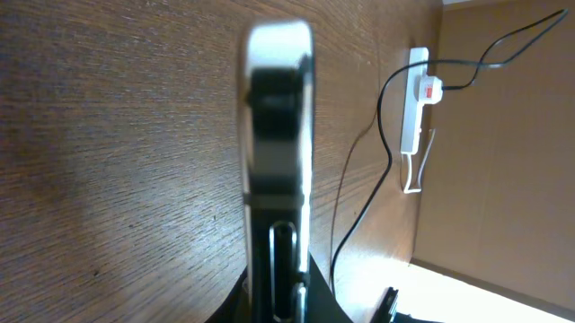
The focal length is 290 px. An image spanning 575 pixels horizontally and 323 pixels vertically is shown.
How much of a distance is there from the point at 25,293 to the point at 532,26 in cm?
101.5

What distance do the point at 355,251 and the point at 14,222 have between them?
1.292 ft

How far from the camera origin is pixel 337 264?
0.369 m

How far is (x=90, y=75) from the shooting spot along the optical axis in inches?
4.44

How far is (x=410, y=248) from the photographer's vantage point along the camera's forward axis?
2.888ft

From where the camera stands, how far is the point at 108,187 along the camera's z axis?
0.404 ft

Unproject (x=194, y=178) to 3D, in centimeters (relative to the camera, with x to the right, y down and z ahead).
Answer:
(-5.2, 0.9, 16.2)

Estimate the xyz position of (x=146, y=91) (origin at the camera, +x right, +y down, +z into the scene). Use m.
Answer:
(-0.064, -0.032, 0.132)

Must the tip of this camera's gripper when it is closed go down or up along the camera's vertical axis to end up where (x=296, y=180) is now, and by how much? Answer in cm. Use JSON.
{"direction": "up", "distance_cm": 3.0}

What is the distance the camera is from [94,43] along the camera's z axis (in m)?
0.113

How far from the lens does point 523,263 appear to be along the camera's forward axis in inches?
31.22

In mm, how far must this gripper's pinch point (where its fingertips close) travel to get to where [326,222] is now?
234

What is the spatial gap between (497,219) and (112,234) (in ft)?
3.175

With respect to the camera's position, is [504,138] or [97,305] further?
[504,138]

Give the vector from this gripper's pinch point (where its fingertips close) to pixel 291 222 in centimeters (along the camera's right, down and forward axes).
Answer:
(0.2, -2.1, -3.4)

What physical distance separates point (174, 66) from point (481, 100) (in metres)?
0.897

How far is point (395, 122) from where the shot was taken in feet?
1.739

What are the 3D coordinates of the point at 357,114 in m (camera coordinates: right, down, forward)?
(0.086, -0.059, 0.362)

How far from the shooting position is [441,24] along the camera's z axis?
838 millimetres

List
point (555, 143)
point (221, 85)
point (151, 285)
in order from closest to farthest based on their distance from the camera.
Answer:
1. point (151, 285)
2. point (221, 85)
3. point (555, 143)

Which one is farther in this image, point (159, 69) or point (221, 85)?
point (221, 85)

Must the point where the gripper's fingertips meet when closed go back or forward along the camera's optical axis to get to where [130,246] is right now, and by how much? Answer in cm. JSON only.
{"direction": "forward", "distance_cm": 4.0}

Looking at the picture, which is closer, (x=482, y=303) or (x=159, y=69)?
(x=159, y=69)

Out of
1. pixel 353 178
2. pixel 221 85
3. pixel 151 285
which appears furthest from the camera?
pixel 353 178

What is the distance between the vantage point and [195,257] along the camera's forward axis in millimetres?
169

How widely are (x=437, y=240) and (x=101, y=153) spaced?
3.286ft
